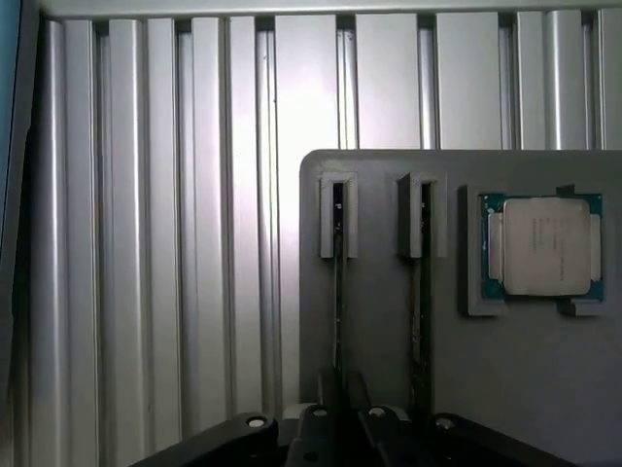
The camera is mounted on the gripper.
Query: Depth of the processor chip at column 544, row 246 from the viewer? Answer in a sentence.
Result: The depth is 162 mm.
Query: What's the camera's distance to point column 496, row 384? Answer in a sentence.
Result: The depth is 175 mm.
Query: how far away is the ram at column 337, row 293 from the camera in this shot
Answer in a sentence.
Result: I'd say 170 mm.
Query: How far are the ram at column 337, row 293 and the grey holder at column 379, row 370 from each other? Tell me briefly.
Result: Roughly 41 mm in a straight line.
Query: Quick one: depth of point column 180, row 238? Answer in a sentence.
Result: The depth is 186 mm.
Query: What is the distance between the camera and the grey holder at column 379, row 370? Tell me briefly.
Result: 175 mm from the camera.
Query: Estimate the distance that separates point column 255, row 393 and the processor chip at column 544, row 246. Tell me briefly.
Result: Around 147 mm.
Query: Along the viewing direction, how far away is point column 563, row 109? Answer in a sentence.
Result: Point column 563, row 109 sits about 185 mm away.
